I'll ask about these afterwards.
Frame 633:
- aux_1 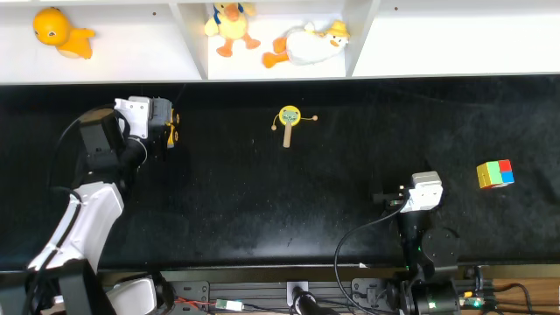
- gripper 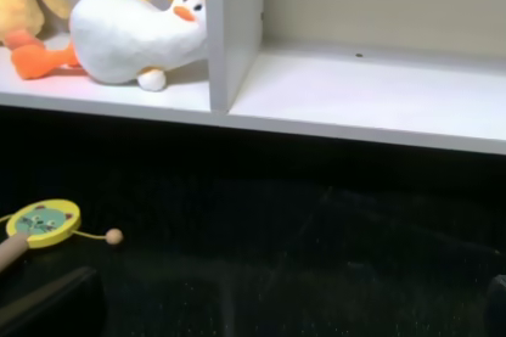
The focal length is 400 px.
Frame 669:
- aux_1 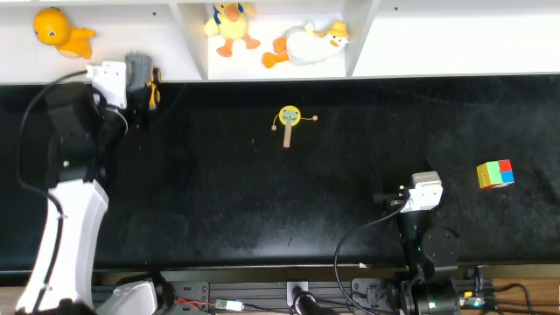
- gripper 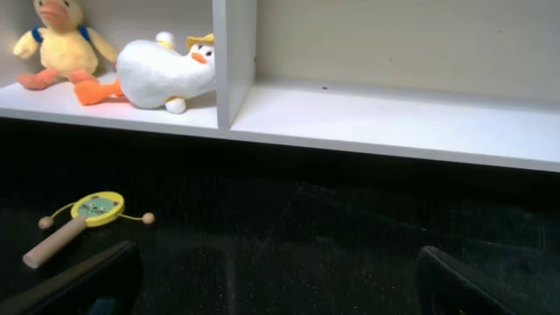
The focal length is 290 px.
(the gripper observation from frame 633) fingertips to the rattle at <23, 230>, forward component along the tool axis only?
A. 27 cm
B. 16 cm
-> B. 16 cm
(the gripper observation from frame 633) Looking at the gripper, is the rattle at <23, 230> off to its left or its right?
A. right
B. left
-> B. left
